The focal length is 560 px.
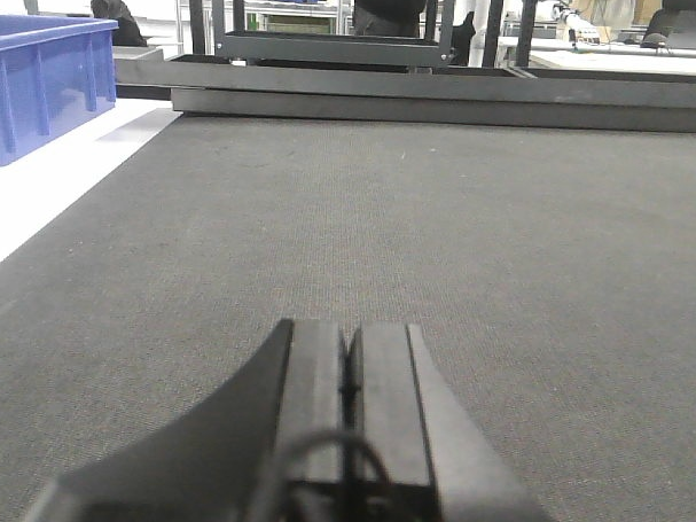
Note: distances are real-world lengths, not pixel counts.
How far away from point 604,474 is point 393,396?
0.239m

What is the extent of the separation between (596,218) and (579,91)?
0.443 m

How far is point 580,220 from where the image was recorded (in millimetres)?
594

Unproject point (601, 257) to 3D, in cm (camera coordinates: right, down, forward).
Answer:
(22.6, -0.3, 51.4)

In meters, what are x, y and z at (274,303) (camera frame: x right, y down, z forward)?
(-0.054, 0.031, 0.414)

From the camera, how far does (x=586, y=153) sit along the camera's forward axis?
838 mm

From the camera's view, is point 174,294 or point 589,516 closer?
point 589,516

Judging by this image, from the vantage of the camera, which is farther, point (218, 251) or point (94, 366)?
point (218, 251)

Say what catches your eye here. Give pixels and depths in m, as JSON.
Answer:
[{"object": "blue crate", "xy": [39, 86], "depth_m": 0.826}]

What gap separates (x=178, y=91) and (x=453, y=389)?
30.45 inches

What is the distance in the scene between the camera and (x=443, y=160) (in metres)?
0.774

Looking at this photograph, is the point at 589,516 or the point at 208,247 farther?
the point at 208,247

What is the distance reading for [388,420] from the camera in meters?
0.086

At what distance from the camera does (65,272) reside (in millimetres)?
447

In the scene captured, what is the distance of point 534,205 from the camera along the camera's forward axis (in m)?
0.628

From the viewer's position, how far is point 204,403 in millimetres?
92

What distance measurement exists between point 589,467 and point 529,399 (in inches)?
2.00

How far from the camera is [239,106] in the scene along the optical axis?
942mm
